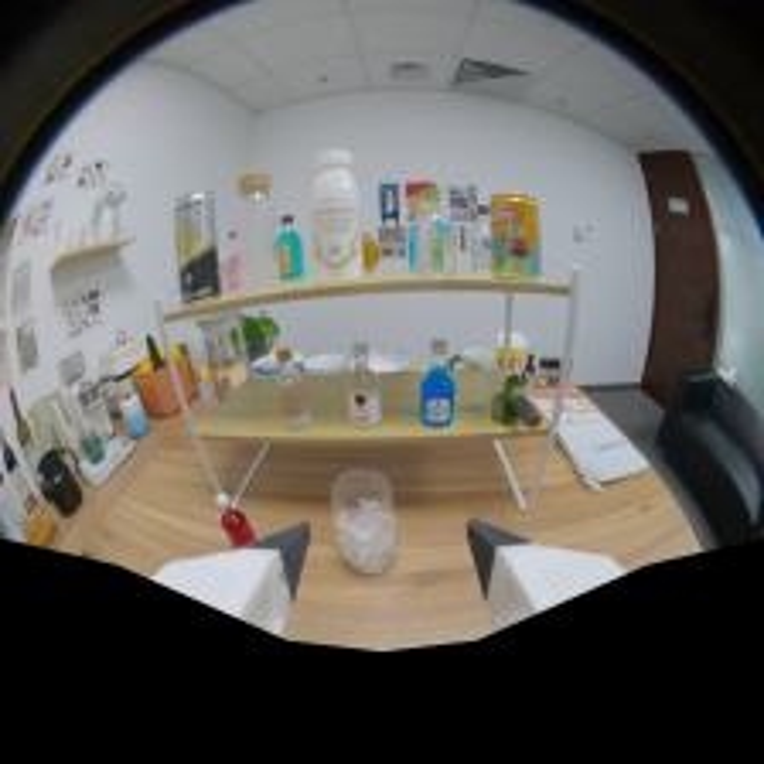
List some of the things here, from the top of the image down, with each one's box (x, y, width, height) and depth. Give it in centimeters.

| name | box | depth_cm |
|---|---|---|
| white bottle | [314, 150, 48, 130] | 24.5 |
| white bottle | [235, 171, 45, 122] | 25.9 |
| black beverage can | [174, 191, 48, 113] | 28.1 |
| yellow beverage can | [491, 194, 48, 82] | 24.1 |
| small teal bottle | [276, 215, 28, 68] | 37.7 |
| two-tier wooden shelf rack | [153, 266, 427, 246] | 40.9 |
| small teal bottle | [420, 341, 37, 85] | 32.6 |
| clear glass liquor bottle | [348, 341, 34, 89] | 33.1 |
| clear glass liquor bottle | [276, 348, 38, 82] | 33.9 |
| clear glass cup | [331, 471, 65, 102] | 33.7 |
| small red bottle | [222, 501, 34, 48] | 32.4 |

